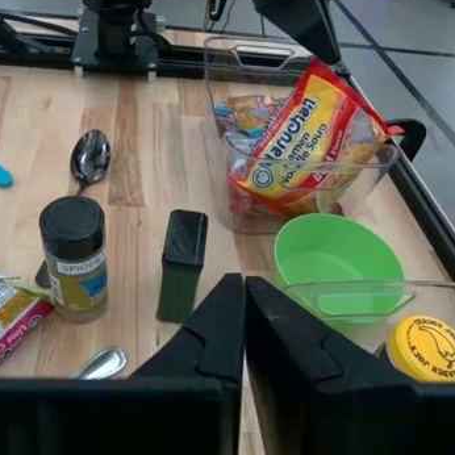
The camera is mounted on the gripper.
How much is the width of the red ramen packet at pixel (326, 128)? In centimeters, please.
My estimate is 9.3 centimeters.
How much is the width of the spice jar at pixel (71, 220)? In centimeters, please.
My estimate is 4.1 centimeters.
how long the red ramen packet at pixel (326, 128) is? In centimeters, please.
13.9 centimeters.
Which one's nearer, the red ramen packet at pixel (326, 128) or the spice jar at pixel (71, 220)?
The spice jar is the nearer one.
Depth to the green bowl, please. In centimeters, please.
I'd say 43.9 centimeters.
